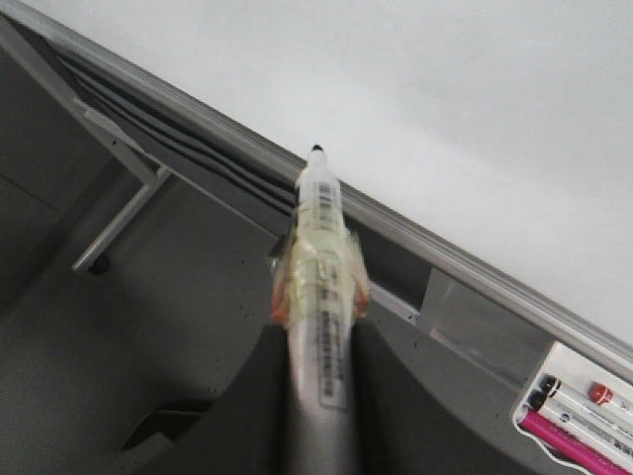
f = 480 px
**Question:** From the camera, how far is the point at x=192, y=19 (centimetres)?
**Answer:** 31.5 centimetres

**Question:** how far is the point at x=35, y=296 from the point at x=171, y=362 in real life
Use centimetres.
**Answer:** 41.6 centimetres

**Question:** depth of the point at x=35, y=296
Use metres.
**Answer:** 1.248 metres

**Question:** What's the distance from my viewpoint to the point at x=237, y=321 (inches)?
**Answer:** 45.6 inches

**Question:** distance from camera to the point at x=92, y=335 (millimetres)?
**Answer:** 1195 millimetres

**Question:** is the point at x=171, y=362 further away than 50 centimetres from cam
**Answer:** yes

